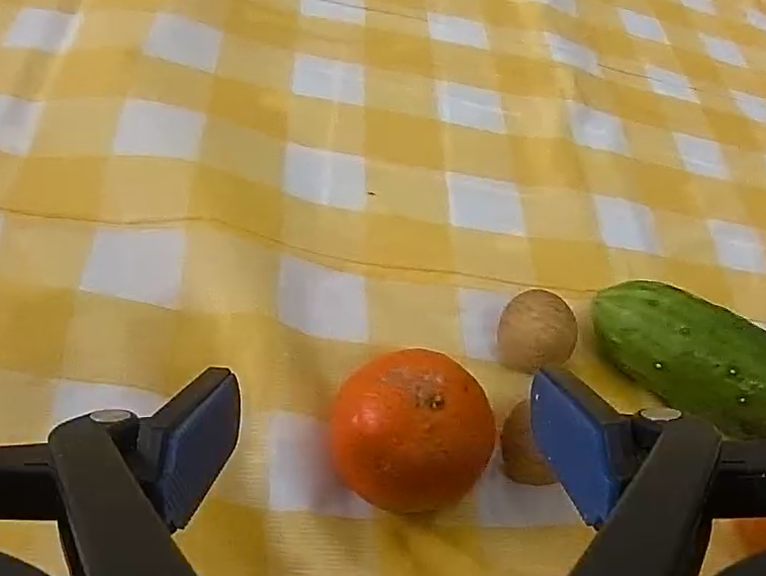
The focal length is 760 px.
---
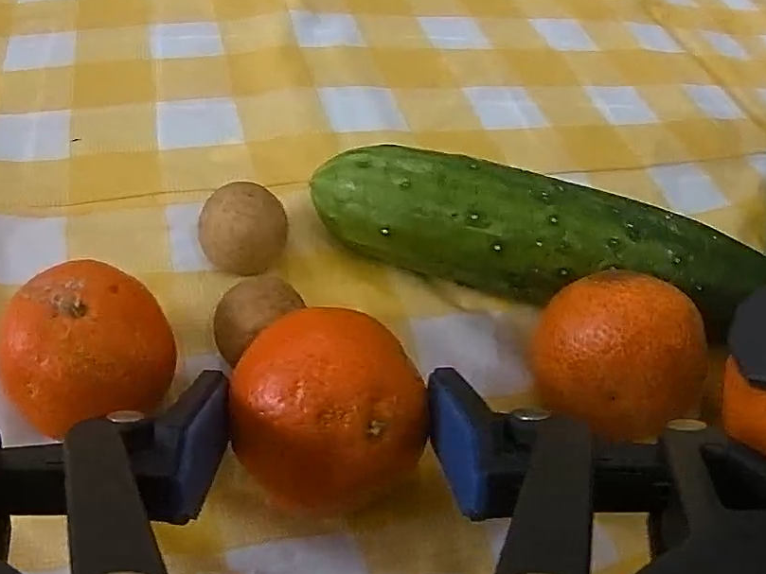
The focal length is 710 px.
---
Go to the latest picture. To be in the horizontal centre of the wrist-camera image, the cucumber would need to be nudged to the left.
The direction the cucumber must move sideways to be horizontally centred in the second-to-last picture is left.
